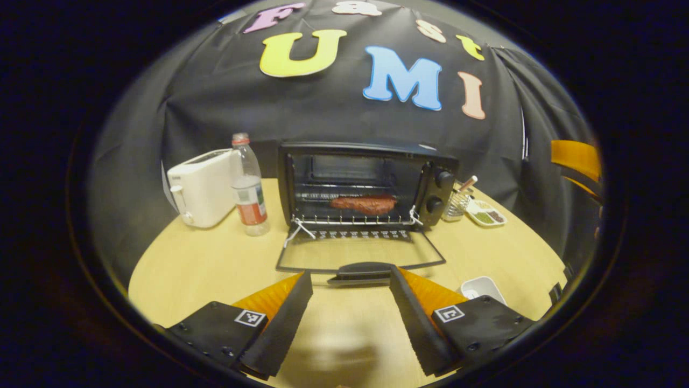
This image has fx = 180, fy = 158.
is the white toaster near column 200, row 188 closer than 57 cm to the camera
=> yes
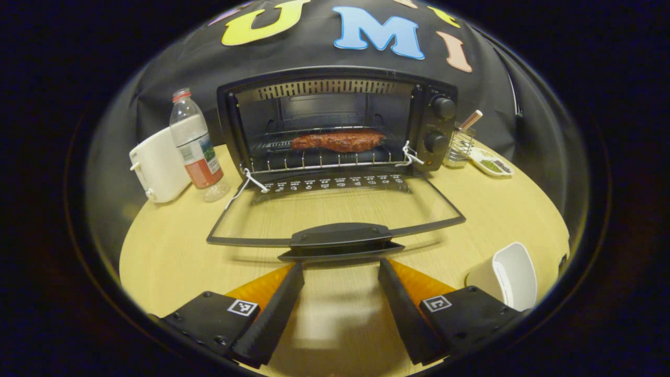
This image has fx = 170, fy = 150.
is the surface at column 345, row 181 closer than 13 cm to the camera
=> no
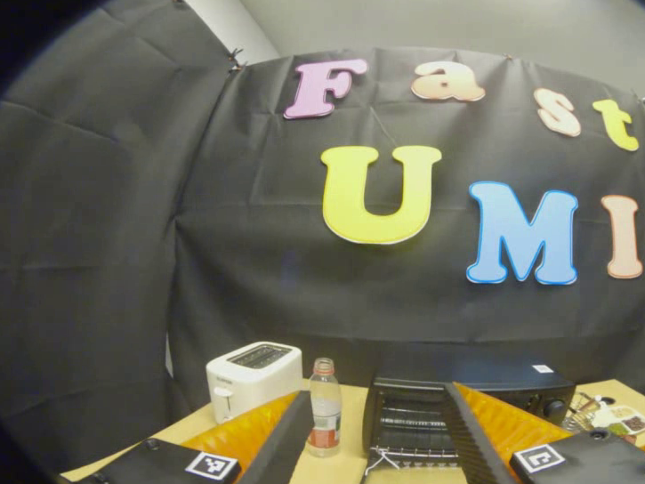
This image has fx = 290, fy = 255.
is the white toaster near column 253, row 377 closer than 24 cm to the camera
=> no
